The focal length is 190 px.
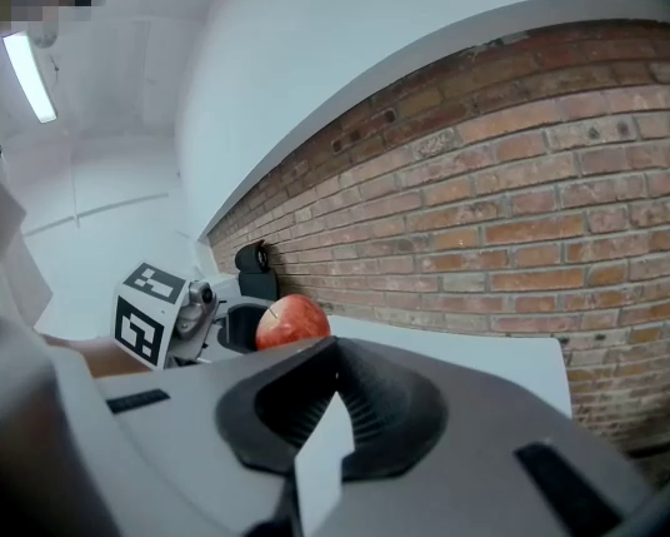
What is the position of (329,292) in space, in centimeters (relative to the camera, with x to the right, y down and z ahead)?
(-2.4, 9.9, 78.6)

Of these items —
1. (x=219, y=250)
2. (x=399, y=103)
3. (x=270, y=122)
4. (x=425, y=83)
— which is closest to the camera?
(x=425, y=83)

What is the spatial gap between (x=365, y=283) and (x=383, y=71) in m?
0.589

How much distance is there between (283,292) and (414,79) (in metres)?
1.083

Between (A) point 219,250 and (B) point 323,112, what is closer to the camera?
(B) point 323,112

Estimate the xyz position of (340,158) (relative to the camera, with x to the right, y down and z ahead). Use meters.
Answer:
(0.014, -0.338, 0.524)

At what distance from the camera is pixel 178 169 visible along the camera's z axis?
182.2 cm

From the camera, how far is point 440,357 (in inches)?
16.73

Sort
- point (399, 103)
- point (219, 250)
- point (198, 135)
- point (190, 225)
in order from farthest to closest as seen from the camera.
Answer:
point (190, 225), point (219, 250), point (198, 135), point (399, 103)

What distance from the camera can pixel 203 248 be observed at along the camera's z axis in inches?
81.28

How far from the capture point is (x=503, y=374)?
29.5cm

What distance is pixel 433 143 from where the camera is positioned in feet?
1.132

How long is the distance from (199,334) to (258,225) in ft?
3.186

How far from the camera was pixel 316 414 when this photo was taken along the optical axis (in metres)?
0.093

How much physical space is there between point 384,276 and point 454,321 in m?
0.243

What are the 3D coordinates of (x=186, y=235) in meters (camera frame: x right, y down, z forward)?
(-1.820, -0.354, 1.984)

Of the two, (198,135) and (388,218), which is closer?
(388,218)

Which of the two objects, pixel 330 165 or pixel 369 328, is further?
pixel 369 328

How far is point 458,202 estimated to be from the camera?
0.362 metres

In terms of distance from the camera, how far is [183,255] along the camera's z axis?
1.970 meters

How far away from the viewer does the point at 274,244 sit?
0.969 metres

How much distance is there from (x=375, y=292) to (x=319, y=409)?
546mm

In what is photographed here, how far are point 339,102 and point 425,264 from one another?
1.543ft
